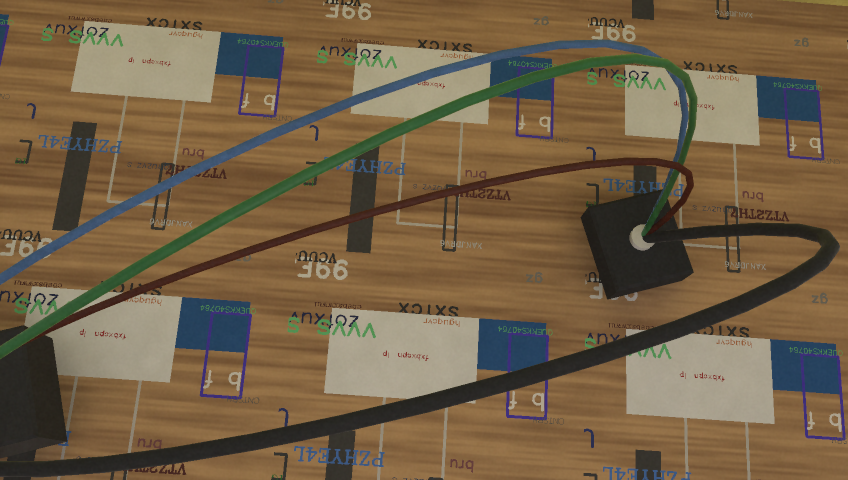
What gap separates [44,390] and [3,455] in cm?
4.8

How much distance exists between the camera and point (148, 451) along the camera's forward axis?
0.36m

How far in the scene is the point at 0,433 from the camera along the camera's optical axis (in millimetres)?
471

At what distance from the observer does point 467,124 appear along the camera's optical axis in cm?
59.2

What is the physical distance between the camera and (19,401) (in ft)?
1.56

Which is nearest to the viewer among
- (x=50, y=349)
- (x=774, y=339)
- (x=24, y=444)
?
(x=24, y=444)

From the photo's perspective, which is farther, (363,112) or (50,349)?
(363,112)

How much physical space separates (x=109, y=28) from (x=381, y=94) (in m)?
0.35

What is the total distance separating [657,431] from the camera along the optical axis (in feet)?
1.77

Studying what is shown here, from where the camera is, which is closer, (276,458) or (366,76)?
(276,458)

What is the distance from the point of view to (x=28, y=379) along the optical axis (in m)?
0.48

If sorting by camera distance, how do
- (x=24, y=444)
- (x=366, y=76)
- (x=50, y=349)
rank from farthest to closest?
(x=366, y=76)
(x=50, y=349)
(x=24, y=444)

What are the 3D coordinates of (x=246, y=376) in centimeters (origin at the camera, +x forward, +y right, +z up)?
(53.6, -11.2, -8.6)

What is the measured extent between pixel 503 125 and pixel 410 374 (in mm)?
185

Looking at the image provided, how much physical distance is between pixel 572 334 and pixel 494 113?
0.16 metres

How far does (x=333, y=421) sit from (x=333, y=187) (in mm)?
256

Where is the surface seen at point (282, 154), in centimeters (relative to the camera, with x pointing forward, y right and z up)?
(57.8, -9.6, 5.8)

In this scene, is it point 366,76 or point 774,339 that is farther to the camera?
point 366,76

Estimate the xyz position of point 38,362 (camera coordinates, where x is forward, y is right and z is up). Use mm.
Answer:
(500, -227, -72)

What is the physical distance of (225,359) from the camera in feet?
1.76

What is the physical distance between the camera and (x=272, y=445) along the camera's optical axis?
34.9 cm

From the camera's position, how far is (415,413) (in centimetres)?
33.8

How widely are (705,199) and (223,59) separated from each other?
13.72 inches
